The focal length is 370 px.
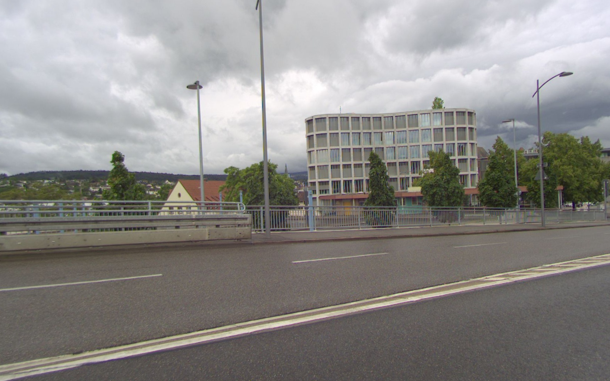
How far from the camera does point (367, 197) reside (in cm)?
1935

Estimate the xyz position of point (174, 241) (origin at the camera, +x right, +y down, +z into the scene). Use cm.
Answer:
(-371, 139, 1023)

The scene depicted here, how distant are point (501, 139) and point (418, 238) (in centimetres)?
5659

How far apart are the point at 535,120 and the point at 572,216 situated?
12.0 m

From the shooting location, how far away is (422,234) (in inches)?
600

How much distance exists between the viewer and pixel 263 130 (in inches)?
483

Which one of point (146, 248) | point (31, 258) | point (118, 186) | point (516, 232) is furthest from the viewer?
point (516, 232)

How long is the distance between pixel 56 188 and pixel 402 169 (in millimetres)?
62624

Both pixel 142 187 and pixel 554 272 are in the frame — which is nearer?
pixel 554 272

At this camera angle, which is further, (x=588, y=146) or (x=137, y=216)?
(x=588, y=146)

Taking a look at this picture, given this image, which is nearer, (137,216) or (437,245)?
(137,216)

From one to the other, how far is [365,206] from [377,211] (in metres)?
1.16

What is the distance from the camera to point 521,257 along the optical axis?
8.99 m

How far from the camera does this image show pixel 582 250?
1050cm

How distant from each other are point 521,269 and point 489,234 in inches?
336

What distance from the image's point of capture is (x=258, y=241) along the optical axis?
11.4 meters

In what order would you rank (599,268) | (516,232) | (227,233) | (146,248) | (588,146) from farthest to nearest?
(588,146), (516,232), (227,233), (146,248), (599,268)

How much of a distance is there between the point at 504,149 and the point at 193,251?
6203cm

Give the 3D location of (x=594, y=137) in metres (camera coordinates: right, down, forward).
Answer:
(43.28, -7.67, 57.17)

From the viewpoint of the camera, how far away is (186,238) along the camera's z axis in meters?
10.4

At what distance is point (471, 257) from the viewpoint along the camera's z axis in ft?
29.2

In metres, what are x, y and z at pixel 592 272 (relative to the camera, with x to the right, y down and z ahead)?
(5.31, 1.47, 7.10)

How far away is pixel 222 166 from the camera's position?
59990 mm
